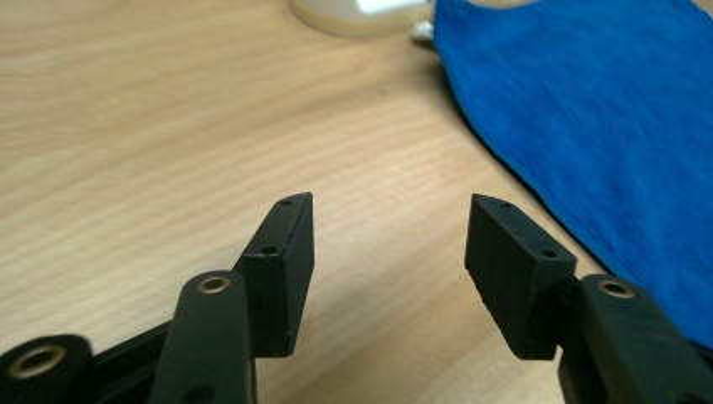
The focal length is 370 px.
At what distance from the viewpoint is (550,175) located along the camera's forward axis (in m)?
0.176

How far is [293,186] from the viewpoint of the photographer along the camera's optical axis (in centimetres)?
14.8

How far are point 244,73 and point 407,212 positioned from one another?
10.6 centimetres

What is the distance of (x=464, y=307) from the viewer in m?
0.132

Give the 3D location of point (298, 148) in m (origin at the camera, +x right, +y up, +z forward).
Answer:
(-0.025, 0.023, 0.159)

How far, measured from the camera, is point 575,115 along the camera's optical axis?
20.5 cm

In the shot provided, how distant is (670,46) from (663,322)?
12.42 inches

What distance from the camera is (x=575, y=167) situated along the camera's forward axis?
0.596ft

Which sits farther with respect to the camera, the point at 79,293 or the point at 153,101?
the point at 153,101

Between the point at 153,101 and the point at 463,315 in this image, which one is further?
the point at 153,101

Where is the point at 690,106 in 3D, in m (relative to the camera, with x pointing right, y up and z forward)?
(0.216, 0.062, 0.235)

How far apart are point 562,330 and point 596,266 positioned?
104 millimetres

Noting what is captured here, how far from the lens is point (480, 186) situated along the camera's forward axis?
166 millimetres

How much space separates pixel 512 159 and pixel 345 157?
81mm

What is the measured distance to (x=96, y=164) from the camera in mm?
138

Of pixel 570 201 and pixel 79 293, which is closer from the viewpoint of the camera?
pixel 79 293

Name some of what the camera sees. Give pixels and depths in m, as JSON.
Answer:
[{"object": "towel", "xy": [606, 108], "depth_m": 0.214}]

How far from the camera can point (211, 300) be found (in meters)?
0.062
